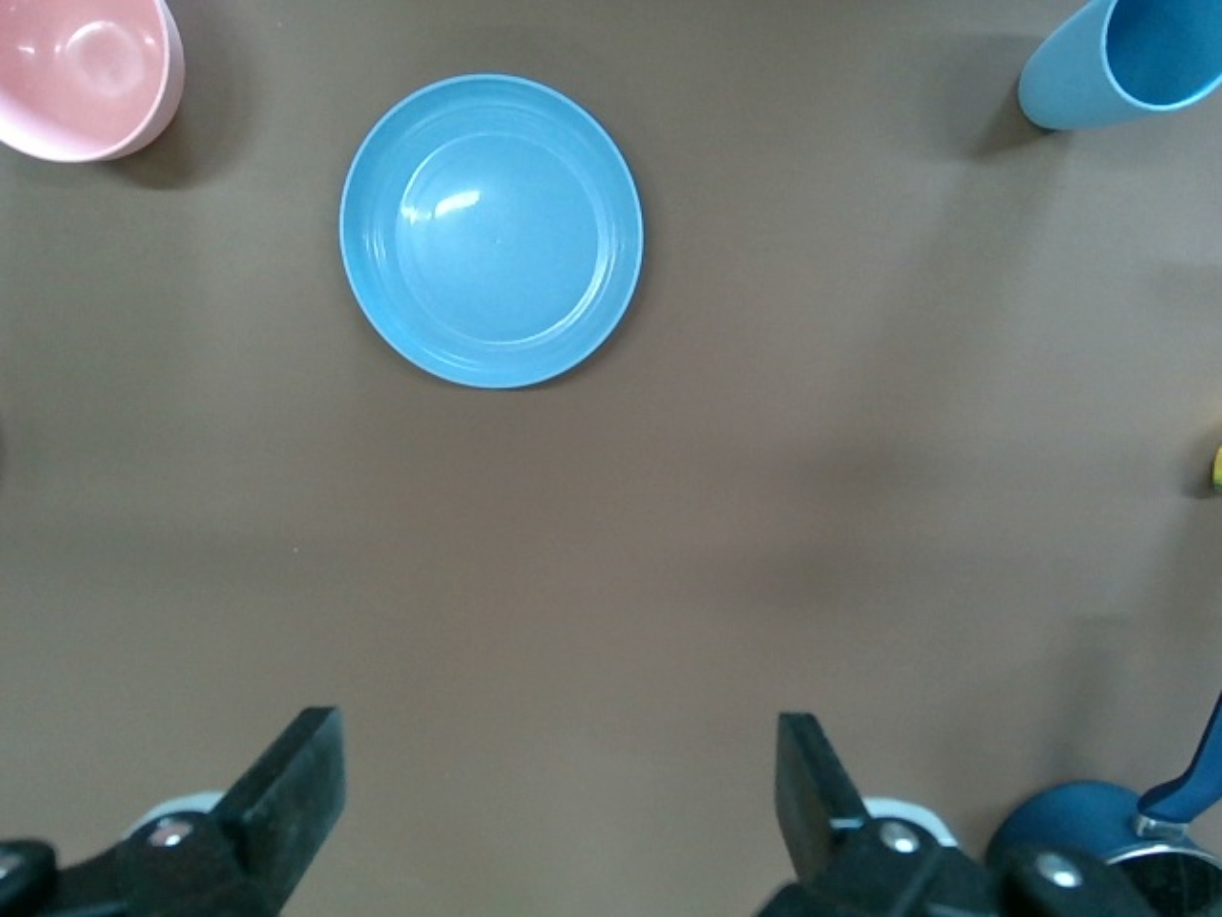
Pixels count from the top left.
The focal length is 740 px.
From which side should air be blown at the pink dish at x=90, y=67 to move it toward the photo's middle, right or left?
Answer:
Left.
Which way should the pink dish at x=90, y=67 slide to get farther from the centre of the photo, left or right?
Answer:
Left.
